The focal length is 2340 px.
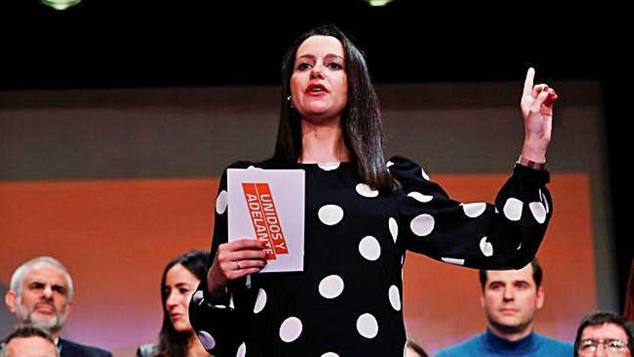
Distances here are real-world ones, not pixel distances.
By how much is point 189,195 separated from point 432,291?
4.12ft

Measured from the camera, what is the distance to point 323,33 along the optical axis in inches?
187

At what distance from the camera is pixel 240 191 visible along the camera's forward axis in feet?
13.6

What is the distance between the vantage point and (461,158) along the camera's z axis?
11.1m

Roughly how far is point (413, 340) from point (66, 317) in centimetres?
204

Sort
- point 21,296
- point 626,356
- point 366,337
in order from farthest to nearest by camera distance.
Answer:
1. point 21,296
2. point 626,356
3. point 366,337

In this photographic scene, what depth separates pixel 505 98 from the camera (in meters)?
11.1

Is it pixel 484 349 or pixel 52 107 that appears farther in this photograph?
pixel 52 107

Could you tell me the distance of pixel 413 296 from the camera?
35.9 ft

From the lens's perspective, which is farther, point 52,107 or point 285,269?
point 52,107

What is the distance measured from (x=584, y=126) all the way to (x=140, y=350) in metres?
3.41

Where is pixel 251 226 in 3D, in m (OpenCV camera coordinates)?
(-0.12, 0.08, 4.18)

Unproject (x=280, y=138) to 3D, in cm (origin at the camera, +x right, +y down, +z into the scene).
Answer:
(-7, -8, 469)

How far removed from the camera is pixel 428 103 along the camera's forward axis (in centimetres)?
1120

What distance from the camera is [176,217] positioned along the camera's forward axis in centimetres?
1119

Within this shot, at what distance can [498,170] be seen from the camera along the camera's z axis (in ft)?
36.4

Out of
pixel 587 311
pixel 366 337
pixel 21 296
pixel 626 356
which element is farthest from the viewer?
pixel 587 311

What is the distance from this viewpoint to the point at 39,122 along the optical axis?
11.2 metres

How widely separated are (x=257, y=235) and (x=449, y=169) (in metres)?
6.99

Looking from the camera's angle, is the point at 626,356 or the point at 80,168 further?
the point at 80,168

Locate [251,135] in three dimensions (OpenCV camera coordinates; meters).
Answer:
(-0.31, -0.21, 11.17)

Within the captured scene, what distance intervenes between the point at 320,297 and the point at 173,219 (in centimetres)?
697

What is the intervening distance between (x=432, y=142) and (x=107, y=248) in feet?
5.33
